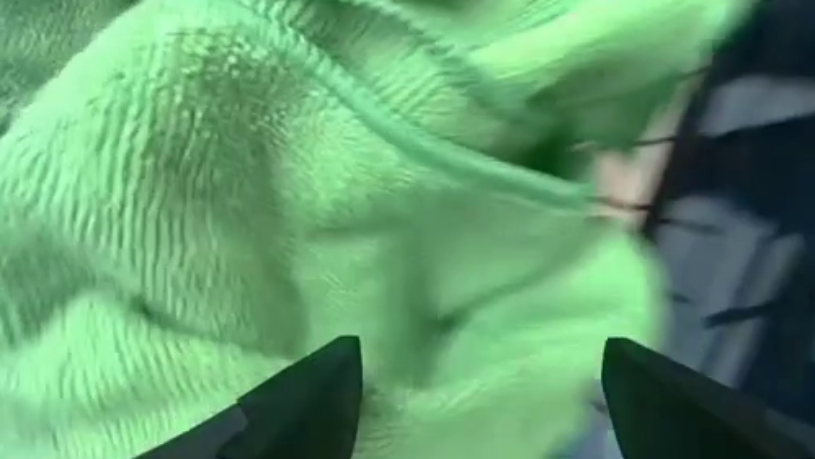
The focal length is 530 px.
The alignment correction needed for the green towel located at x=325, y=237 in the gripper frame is 35mm left and 23mm up.
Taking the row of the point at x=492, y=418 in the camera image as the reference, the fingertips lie above it.
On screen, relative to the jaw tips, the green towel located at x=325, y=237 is higher.
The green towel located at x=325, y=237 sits 45mm from the gripper's fingertips.
